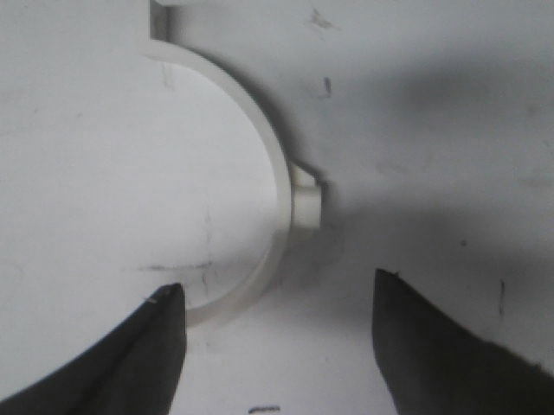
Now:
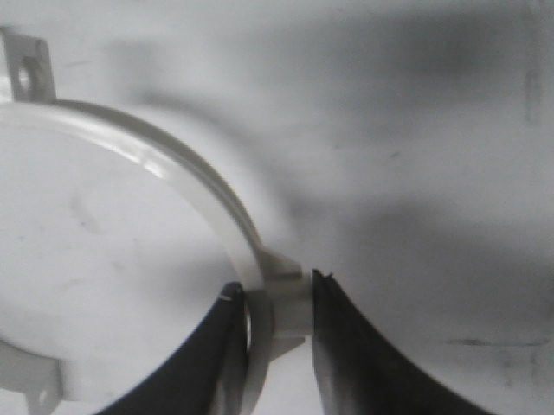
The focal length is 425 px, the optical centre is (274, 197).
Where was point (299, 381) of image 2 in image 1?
[31, 313]
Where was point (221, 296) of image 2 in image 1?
on the gripper
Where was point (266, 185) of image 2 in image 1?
out of view
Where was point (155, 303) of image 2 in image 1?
out of view
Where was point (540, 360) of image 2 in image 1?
[209, 279]
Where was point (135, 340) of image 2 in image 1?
out of view
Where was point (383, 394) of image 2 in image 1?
on the gripper
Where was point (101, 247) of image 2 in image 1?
out of view
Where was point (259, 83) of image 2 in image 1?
out of view
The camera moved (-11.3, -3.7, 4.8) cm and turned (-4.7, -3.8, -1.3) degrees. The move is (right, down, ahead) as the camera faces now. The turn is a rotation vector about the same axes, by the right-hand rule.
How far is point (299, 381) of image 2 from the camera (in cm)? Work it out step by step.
Same point in image 1: (31, 313)
Lens distortion: small
Corrected for the turn = (31, 313) rotated by (4.7, 3.8, 1.3) degrees = (69, 268)
Shift in x = 69 − 299 = -230 px
Pixels from centre = 69 − 274 = -205 px
Depth = (focal length × move right − pixels from centre × move ahead) / shift = (425 × (-11.3) − (-205) × 4.8) / (-230) = (-4802.5 − (-984)) / (-230) = -3818.5 / (-230) = 16.6 cm
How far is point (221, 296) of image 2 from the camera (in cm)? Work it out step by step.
Same point in image 1: it moves with the camera, so can't triangulate
Estimated depth ≈ 10.4 cm
